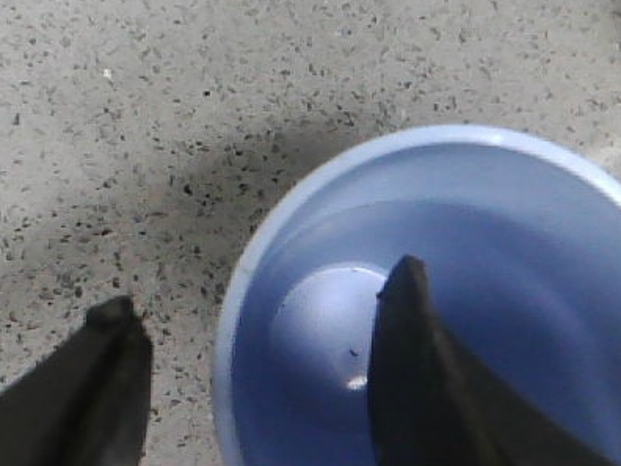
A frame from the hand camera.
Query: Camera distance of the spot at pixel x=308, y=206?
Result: 0.127 m
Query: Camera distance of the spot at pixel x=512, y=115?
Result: 0.236 m
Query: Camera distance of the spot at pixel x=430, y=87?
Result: 0.234 m
